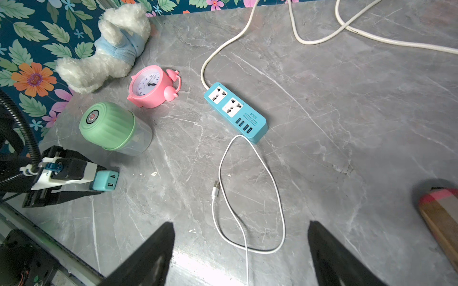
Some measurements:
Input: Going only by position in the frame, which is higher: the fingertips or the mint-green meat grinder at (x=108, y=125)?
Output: The mint-green meat grinder at (x=108, y=125).
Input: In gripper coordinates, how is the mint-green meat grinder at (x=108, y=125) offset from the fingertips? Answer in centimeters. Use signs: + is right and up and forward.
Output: (-25, -3, 22)
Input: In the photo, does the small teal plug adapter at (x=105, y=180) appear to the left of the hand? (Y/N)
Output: Y.
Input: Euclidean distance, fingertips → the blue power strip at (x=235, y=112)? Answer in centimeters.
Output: 25
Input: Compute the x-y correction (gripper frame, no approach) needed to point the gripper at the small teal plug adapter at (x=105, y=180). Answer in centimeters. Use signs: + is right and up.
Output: (-30, -15)
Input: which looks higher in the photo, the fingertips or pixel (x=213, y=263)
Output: The fingertips.
